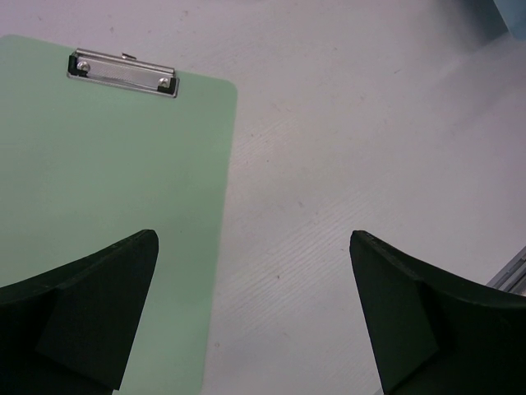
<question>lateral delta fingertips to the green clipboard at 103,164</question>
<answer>Left 14.6 cm</answer>
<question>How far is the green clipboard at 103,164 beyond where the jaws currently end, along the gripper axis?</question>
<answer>Approximately 13.4 cm</answer>
